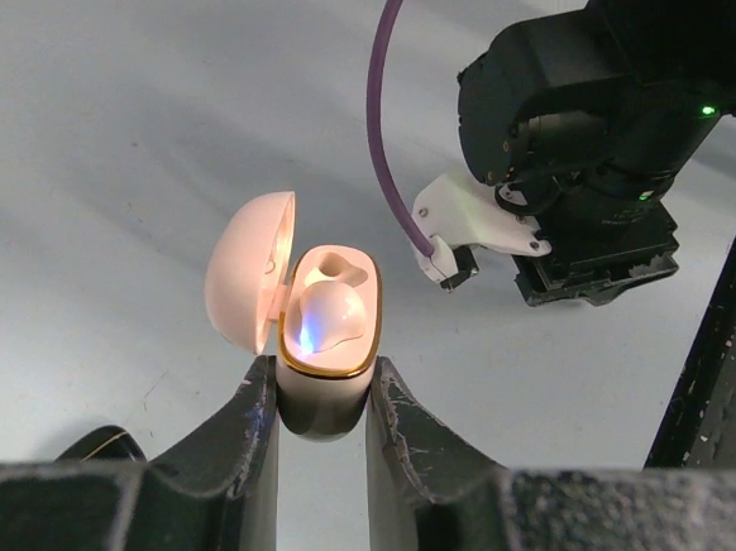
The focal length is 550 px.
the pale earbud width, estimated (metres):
0.013
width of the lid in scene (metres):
0.017
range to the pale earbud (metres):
0.113
